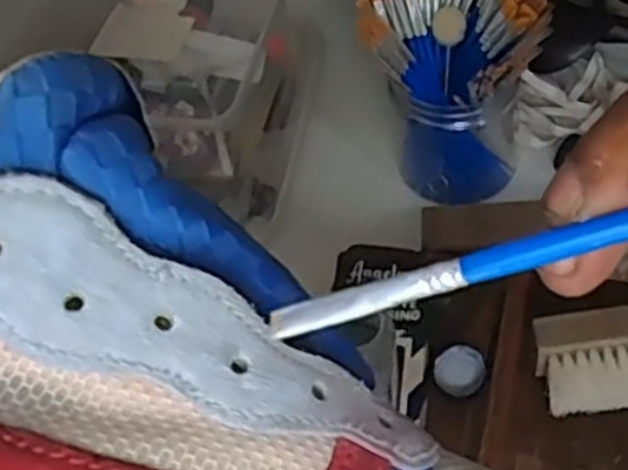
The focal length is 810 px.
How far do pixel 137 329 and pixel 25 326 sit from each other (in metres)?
0.02

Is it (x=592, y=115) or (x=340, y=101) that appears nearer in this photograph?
(x=592, y=115)

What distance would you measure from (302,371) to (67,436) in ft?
0.15

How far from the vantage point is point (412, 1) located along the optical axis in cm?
50.5

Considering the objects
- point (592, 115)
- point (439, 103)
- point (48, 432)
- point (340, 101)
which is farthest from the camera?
point (340, 101)

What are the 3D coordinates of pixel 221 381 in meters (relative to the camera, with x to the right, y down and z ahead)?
(-0.017, 0.027, 0.163)

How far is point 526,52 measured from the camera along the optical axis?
452mm

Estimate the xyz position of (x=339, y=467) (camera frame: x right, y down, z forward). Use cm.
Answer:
(0.6, 4.5, 16.6)

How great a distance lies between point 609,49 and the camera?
2.038ft

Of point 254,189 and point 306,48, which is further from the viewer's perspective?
point 306,48

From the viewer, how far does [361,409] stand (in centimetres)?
17.7

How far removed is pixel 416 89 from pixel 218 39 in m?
0.14

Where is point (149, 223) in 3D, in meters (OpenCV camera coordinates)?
(-0.031, -0.003, 0.167)

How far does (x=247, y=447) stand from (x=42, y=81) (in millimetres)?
77

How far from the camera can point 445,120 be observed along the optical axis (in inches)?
19.98

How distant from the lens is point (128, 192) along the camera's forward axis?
0.537 feet

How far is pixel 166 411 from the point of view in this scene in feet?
0.53

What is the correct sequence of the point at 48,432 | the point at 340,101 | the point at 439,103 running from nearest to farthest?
the point at 48,432, the point at 439,103, the point at 340,101

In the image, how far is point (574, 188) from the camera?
13.6cm

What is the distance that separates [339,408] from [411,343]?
0.851 feet

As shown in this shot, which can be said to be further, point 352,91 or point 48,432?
point 352,91

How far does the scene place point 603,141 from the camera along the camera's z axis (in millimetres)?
132
